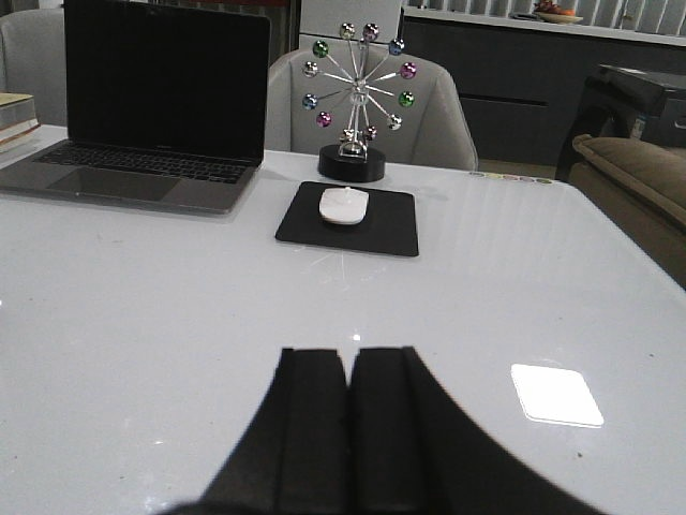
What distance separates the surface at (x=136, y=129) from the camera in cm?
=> 80.7
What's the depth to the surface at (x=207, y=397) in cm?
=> 36.2
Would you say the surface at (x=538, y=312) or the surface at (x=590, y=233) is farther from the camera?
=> surface at (x=590, y=233)
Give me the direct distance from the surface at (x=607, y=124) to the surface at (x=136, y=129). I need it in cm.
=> 164.1
